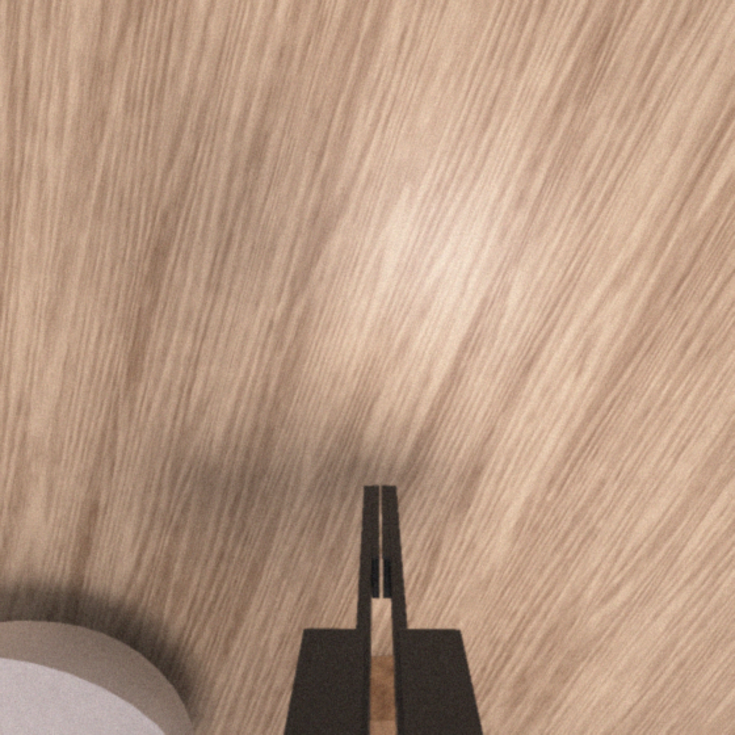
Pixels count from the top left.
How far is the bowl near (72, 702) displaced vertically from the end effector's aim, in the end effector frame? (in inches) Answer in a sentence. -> From the hand camera's perspective, the bowl near (72, 702) is offset from the gripper centerline by 5.2 inches down.
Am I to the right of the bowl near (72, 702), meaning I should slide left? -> yes
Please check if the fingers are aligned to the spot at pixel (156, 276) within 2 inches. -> no
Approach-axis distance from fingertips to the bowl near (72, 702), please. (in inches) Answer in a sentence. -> In the pointing direction, the distance still to close between the jaws and the bowl near (72, 702) is 0.8 inches.
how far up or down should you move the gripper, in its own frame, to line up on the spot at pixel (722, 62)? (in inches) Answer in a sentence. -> Measured in the wrist cam image, the spot at pixel (722, 62)'s vertical distance from the end effector's aim line is 5.7 inches up.
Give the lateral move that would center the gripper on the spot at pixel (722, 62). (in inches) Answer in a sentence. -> For the fingers to line up with the spot at pixel (722, 62), the hand should shift 4.3 inches right.
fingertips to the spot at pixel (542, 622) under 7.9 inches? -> yes
